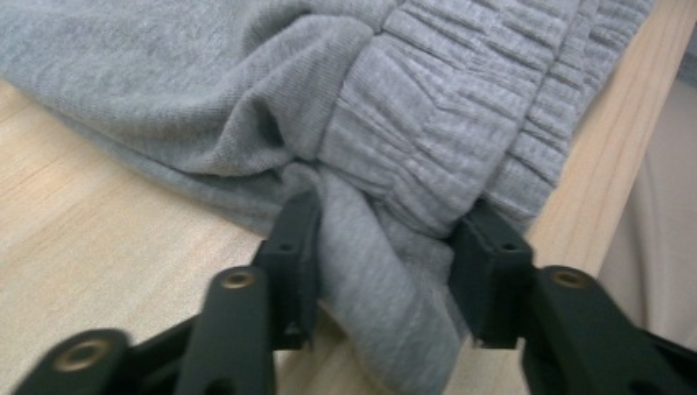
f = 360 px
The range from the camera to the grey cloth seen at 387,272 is 3.3 inches.
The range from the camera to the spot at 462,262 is 3.2 inches.
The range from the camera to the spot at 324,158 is 3.8 inches.
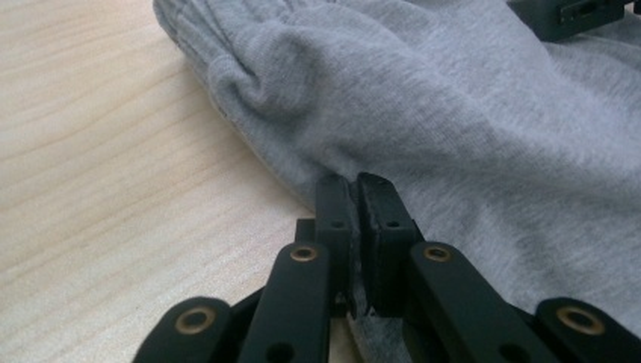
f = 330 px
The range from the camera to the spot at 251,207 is 4.5 inches.
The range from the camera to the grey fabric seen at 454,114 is 3.2 inches.
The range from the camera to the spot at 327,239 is 3.0 inches.
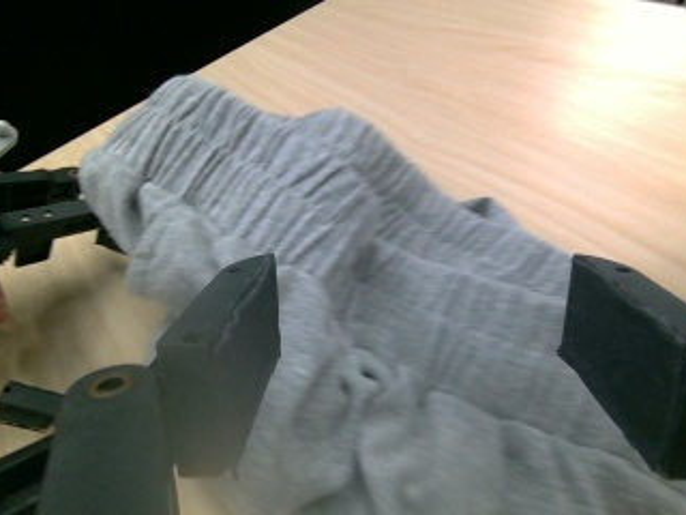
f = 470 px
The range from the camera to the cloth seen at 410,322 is 6.5 inches.
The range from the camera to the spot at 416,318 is 6.5 inches.
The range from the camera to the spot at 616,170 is 9.9 inches.
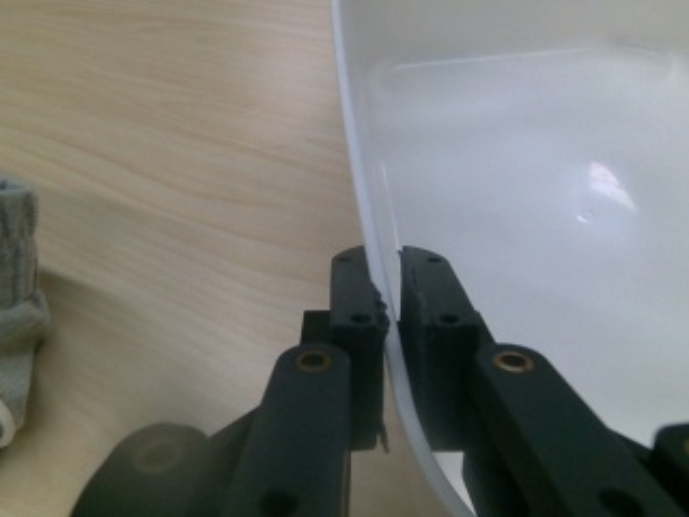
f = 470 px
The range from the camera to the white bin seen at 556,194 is 8.8 inches.
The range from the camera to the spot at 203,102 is 10.9 inches.
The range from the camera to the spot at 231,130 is 10.2 inches.
